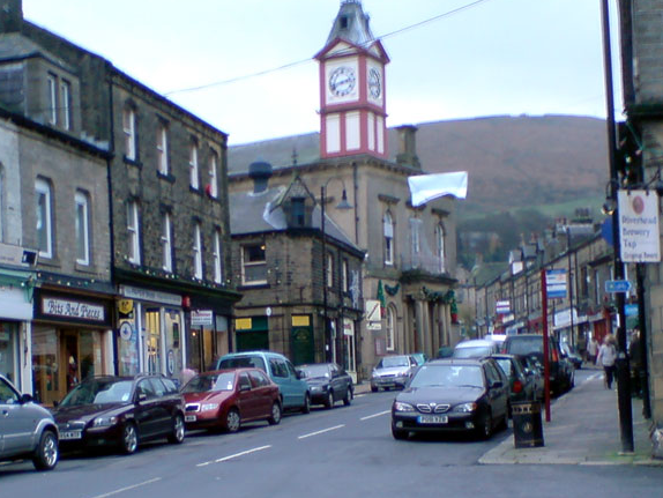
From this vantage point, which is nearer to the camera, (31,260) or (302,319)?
(31,260)

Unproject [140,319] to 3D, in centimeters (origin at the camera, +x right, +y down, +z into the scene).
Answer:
(-589, 217, 3398)

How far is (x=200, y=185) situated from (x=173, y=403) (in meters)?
18.1

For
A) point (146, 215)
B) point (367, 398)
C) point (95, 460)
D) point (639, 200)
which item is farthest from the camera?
point (367, 398)

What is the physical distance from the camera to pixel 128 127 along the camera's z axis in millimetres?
34159

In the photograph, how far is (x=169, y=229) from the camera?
36.9 metres

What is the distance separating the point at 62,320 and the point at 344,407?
1055cm

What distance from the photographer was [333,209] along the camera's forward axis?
66.6m

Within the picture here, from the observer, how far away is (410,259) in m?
71.1

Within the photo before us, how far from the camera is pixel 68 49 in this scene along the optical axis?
32.6 metres

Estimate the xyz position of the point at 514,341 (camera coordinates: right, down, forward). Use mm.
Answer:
(6085, 3071, 36810)

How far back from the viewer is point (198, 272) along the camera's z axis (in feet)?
129

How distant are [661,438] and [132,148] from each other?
22214mm

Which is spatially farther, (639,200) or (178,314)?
(178,314)

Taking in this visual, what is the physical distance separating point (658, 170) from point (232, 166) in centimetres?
6172

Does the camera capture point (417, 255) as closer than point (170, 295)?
No

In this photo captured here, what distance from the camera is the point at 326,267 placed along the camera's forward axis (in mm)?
53163

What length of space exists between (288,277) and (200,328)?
12.3 m

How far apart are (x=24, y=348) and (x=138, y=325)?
6.66m

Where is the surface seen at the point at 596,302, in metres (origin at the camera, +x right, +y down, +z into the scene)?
(17.44, 3.50, 72.91)

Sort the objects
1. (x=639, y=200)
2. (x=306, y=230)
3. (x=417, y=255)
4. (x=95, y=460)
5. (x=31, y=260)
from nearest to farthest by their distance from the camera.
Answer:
(x=639, y=200), (x=95, y=460), (x=31, y=260), (x=306, y=230), (x=417, y=255)

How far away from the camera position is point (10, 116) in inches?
1066

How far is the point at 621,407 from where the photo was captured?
16.6m
